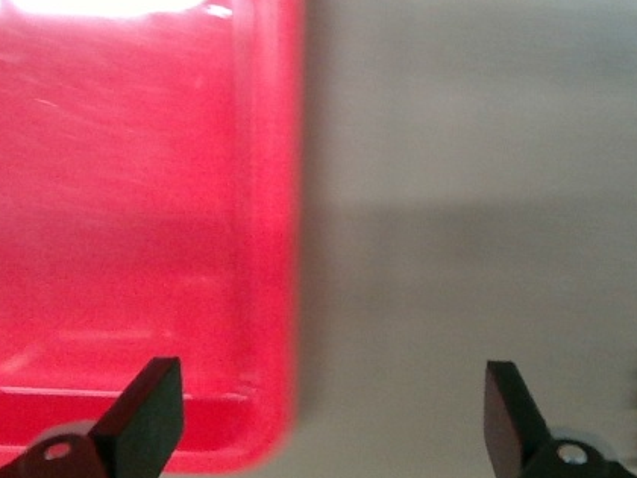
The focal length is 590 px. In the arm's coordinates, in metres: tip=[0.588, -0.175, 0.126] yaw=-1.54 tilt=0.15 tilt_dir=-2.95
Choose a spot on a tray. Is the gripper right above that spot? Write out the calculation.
Tray: pixel (90, 52)
Where the gripper would land: (342, 242)
Offset right in the picture ≈ -0.110 m
Offset up in the picture ≈ 0.095 m
Picture right, in the arm's axes = (cos(yaw), sin(yaw)) = (cos(-1.54), sin(-1.54)) = (0.031, -1.000)
Picture up, in the arm's axes = (-sin(yaw), cos(yaw)) = (1.000, 0.031)
Move = offset right × picture right + offset up × picture up = -0.110 × (0.031, -1.000) + 0.095 × (1.000, 0.031) = (0.092, 0.113) m
Target = tip + move = (0.588, -0.175) + (0.092, 0.113) = (0.680, -0.062) m
Distance to move = √(0.092² + 0.113²) = 0.146 m
Lined up (within 0.02 m)? 0.146 ≥ 0.02, so no
